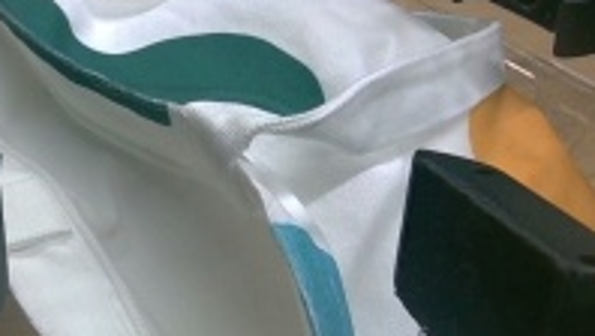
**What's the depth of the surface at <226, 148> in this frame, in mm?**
163 millimeters

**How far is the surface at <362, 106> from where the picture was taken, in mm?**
201 millimeters

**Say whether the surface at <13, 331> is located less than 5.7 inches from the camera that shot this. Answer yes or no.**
No

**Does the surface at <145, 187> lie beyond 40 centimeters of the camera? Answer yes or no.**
No

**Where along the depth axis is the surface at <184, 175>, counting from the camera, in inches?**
7.2 inches

